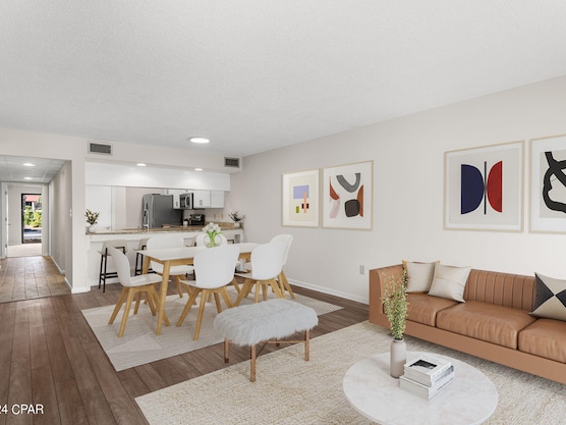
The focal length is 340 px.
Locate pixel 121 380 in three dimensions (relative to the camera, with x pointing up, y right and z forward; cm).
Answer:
(-127, -122, 261)

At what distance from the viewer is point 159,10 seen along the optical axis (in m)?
1.97

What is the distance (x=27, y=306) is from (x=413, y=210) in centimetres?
523

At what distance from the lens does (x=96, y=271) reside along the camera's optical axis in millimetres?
5978

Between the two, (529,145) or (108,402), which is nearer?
(108,402)

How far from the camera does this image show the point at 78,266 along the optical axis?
17.9ft

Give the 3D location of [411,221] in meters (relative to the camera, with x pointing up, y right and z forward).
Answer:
(-0.11, 1.56, 4.02)

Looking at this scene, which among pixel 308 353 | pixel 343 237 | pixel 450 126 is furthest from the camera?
pixel 343 237

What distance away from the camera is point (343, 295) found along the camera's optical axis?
4.91m

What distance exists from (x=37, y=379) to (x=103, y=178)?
418 cm

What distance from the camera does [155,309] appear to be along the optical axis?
4215 mm

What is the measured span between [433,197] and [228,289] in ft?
11.2

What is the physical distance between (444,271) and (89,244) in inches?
209

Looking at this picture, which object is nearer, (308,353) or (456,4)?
(456,4)

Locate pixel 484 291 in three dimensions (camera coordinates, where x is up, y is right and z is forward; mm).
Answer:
(-749, 1897, 3112)

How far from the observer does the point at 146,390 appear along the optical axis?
96.7 inches

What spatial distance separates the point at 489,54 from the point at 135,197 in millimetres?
7781

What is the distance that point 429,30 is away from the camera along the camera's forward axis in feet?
7.03

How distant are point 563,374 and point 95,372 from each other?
341 cm

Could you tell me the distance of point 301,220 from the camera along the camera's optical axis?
5.66 metres

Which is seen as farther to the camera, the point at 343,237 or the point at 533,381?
the point at 343,237

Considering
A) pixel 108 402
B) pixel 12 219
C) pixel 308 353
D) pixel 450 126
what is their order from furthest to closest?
pixel 12 219, pixel 450 126, pixel 308 353, pixel 108 402

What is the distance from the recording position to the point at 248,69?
2.80 metres
